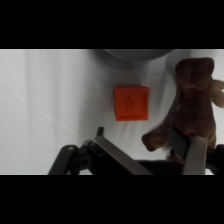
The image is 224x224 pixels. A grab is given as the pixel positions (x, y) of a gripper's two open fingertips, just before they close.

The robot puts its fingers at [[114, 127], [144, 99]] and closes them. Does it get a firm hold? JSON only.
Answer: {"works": false, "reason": "finger_hits_object"}

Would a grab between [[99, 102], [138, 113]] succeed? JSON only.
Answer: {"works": false, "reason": "finger_hits_object"}

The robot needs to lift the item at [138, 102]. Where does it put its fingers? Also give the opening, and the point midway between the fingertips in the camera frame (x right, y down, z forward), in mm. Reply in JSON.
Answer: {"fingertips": [[108, 102], [149, 101]], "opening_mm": 76, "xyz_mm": [31, -22, 224]}

